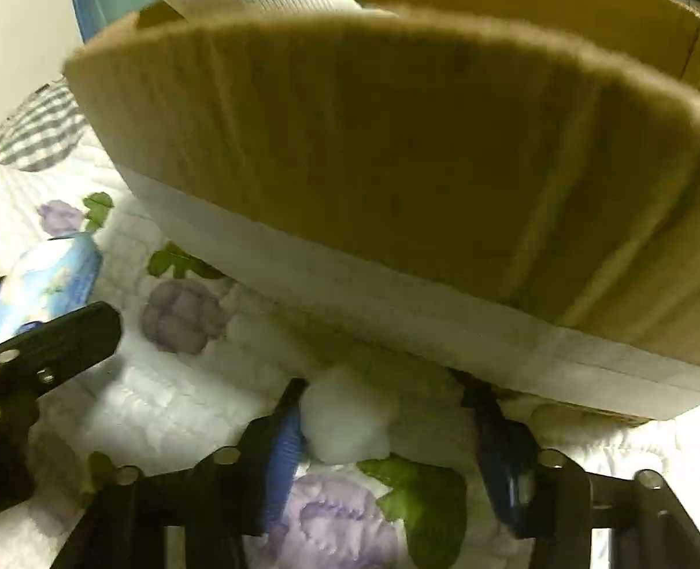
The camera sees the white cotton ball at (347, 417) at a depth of 4 inches.
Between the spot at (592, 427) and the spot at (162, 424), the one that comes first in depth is the spot at (592, 427).
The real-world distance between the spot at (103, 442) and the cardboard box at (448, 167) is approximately 6 inches.
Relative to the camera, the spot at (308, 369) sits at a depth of 5 inches.
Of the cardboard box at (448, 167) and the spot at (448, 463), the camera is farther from the spot at (448, 463).
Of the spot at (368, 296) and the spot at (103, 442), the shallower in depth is the spot at (368, 296).
